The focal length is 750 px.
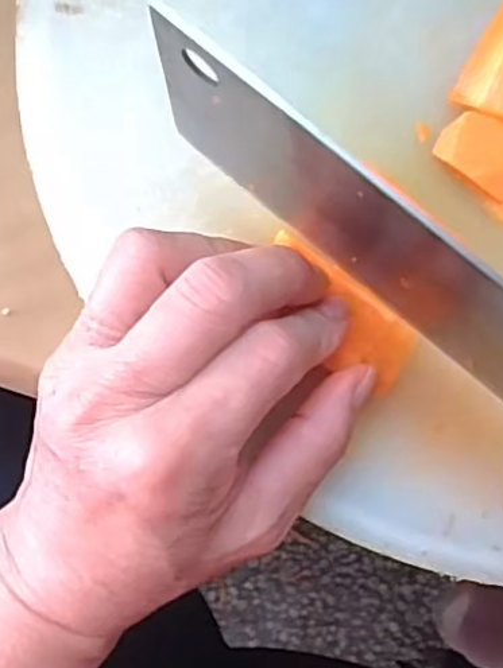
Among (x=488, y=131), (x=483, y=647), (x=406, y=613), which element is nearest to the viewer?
(x=488, y=131)

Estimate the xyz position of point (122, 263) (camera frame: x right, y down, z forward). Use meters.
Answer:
(-0.033, -0.018, 0.194)

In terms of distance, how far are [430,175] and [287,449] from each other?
10.5 cm

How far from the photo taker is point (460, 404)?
23.0cm

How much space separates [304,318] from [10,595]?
0.374ft

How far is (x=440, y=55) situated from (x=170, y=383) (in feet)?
0.51

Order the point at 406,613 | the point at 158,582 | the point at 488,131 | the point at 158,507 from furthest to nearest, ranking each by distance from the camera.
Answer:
the point at 406,613 > the point at 488,131 > the point at 158,582 > the point at 158,507

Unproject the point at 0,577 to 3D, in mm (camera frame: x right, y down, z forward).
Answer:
(-72, 70, 214)

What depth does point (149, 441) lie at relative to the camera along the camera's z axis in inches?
6.89

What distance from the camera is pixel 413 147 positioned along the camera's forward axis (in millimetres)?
251

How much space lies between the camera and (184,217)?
240 mm

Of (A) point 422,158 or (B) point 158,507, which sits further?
(A) point 422,158

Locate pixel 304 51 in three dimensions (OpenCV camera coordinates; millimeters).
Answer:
(18, -94, 257)

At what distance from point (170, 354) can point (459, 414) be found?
0.321 feet

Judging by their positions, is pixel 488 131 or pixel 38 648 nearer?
pixel 38 648

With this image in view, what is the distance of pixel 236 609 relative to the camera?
0.91 meters

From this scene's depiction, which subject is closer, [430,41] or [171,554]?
[171,554]

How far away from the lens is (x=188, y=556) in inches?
7.68

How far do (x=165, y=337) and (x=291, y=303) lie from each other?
41 mm

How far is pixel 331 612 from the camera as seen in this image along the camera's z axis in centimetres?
92.1

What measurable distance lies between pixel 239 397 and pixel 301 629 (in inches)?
32.09

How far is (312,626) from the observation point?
91.5 centimetres

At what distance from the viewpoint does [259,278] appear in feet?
0.62
